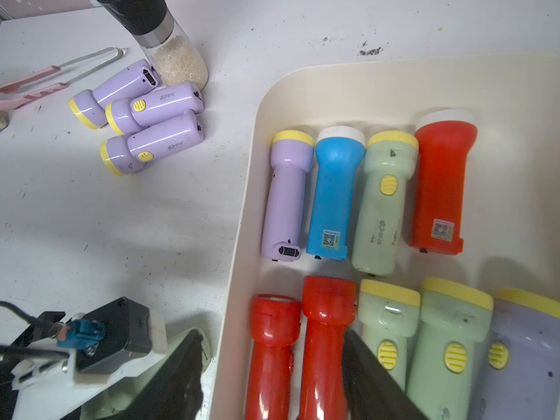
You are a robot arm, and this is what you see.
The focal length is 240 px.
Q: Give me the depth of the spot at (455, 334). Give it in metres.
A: 0.173 metres or so.
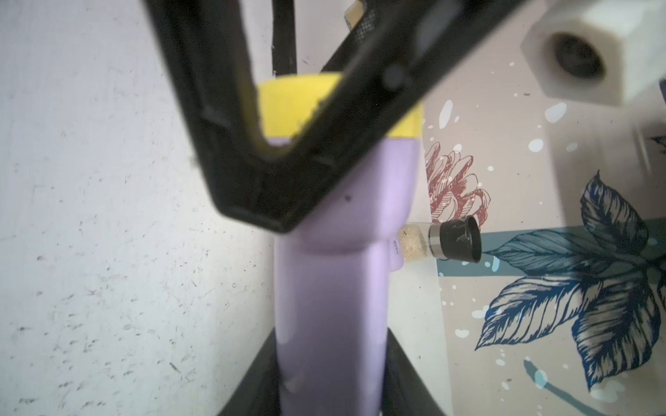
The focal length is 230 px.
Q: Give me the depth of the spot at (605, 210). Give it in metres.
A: 0.389 metres or so.
